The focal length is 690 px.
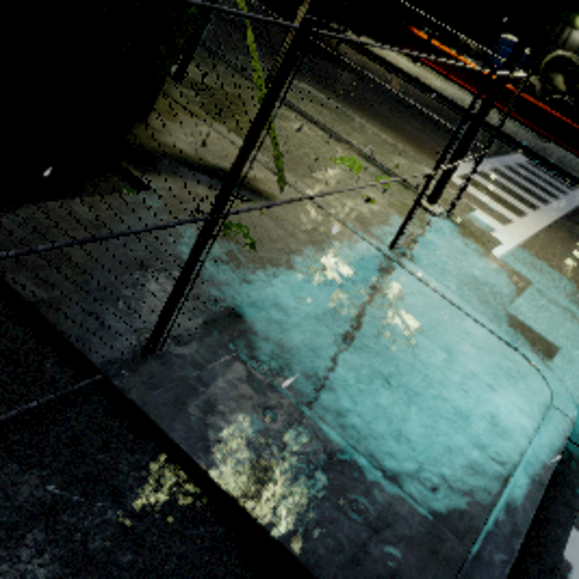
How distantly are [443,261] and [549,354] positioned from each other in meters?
2.16

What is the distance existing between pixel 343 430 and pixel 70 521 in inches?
91.3

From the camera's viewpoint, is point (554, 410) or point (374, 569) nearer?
point (374, 569)

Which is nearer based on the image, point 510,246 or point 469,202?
point 510,246

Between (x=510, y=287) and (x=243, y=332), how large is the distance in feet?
20.4

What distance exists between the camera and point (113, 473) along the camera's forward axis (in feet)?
17.0

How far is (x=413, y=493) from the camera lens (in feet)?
19.7

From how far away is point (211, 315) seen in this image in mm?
6850

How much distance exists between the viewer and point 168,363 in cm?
606

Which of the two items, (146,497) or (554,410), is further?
(554,410)

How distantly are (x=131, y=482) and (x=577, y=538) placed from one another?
4.30 m

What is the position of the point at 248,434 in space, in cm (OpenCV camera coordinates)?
(-26, 106, 578)

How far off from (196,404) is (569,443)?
464 cm

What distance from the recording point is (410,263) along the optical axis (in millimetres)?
9850

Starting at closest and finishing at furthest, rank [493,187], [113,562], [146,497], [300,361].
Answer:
[113,562]
[146,497]
[300,361]
[493,187]

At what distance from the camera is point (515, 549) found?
19.4ft

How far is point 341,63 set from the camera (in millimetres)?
21911

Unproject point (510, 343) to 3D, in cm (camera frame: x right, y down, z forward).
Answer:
(294, 69, 907)

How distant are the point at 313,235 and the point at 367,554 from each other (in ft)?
15.6

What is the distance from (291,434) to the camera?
19.6 feet

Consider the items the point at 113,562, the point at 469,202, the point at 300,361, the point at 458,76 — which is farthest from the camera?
the point at 458,76

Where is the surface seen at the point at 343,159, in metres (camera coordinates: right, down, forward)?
(1.01, -2.39, 12.39)

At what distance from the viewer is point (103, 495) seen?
5028 mm
